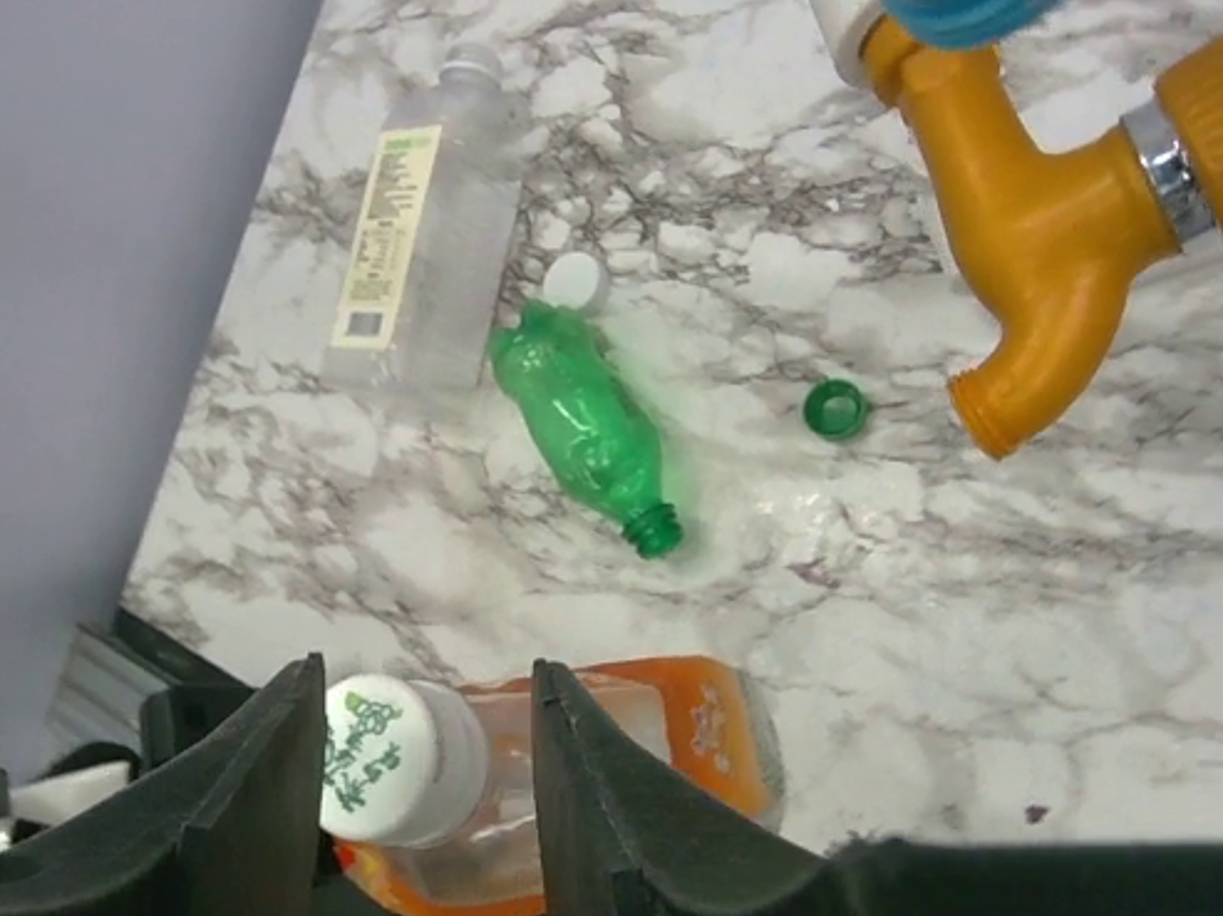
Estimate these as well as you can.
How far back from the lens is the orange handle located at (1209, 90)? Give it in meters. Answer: Around 0.165 m
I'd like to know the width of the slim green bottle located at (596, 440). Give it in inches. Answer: Around 2.2 in
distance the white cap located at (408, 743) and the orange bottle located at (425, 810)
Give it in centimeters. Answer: Around 1.2 cm
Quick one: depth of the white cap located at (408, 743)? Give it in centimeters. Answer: Around 16.8 cm
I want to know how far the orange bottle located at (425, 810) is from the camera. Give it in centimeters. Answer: Around 16.8 cm
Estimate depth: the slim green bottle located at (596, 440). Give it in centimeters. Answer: Around 52.2 cm
